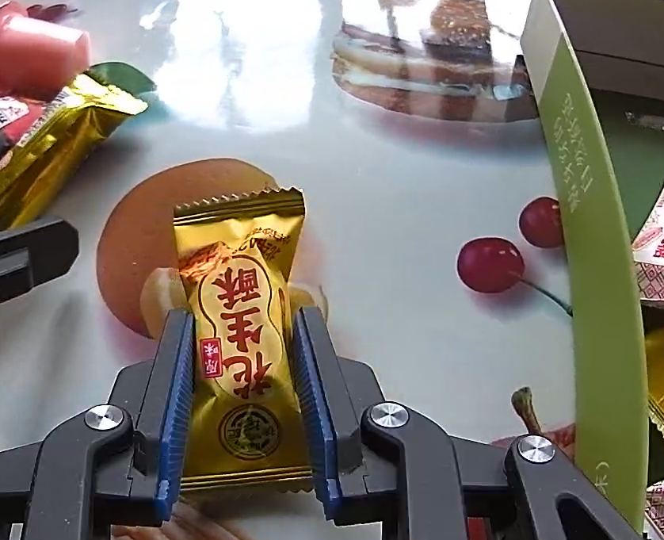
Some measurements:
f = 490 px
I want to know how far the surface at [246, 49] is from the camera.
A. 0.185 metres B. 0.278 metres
A.

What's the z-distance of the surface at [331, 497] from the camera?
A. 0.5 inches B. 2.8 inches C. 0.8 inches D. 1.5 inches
B.

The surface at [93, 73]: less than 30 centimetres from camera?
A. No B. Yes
B.

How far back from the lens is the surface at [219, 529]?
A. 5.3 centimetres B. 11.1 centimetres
B.

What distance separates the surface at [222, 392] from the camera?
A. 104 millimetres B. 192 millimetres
A.

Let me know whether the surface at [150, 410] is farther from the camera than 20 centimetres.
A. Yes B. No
B.

